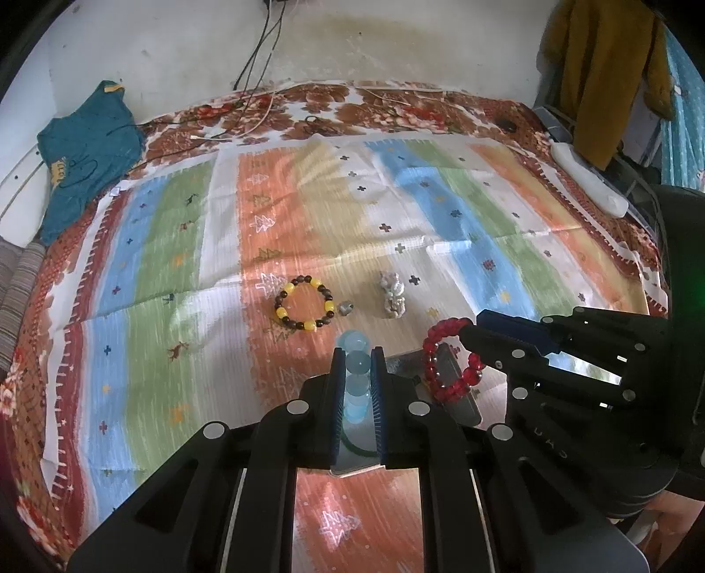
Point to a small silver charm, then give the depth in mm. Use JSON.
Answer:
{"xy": [346, 307], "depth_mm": 338}

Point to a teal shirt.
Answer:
(84, 150)

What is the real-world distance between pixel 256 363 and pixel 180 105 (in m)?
0.959

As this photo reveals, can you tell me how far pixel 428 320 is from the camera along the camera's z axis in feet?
1.099

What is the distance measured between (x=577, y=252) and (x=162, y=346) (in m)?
0.802

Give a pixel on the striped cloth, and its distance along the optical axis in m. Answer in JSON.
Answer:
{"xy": [176, 265], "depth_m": 0.347}

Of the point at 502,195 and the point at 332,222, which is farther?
the point at 502,195

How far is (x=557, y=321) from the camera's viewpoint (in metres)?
0.124

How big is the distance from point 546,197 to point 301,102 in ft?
2.613

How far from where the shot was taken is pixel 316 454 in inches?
2.49

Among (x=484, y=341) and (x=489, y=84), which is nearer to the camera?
(x=484, y=341)

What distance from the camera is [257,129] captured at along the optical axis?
0.616 m

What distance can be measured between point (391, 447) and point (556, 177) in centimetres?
102.1

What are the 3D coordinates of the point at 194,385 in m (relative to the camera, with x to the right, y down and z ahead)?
(-0.183, 0.107, 0.253)

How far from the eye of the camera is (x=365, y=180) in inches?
19.86

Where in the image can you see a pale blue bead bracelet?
(356, 381)

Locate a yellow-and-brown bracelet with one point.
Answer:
(305,303)

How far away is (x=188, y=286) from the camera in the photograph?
32.7 centimetres

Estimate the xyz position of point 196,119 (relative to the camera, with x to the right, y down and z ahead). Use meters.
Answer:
(-0.512, -0.545, 0.623)

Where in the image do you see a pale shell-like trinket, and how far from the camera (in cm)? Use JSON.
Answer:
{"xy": [393, 295], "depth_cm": 35.0}

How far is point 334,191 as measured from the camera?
1.552 feet

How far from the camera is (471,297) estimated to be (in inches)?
14.48
